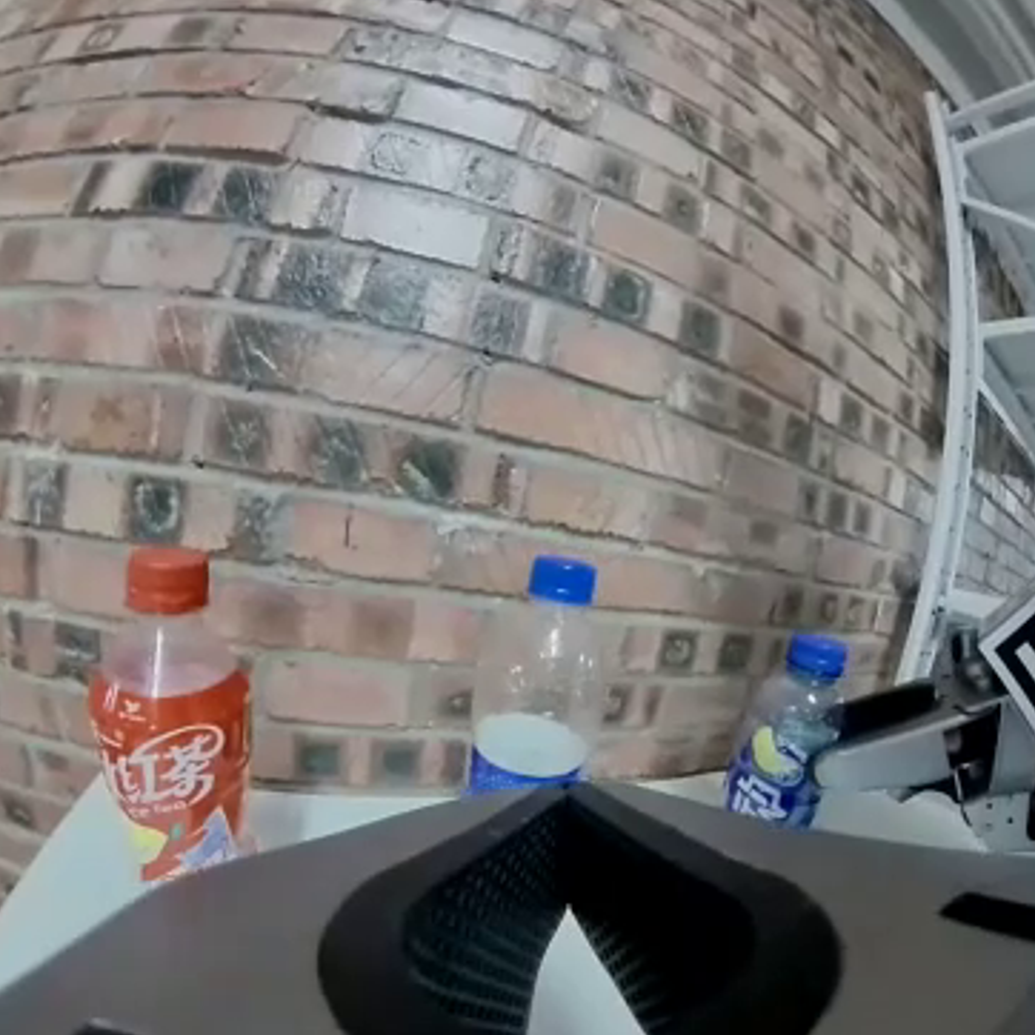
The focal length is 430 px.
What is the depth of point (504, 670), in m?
0.195
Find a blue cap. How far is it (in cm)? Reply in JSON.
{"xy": [558, 578], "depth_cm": 19.2}
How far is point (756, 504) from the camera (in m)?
0.429
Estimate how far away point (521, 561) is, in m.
0.345
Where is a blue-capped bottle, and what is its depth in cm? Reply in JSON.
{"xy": [541, 664], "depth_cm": 19.2}
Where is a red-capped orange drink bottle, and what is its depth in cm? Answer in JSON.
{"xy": [172, 696], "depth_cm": 11.3}
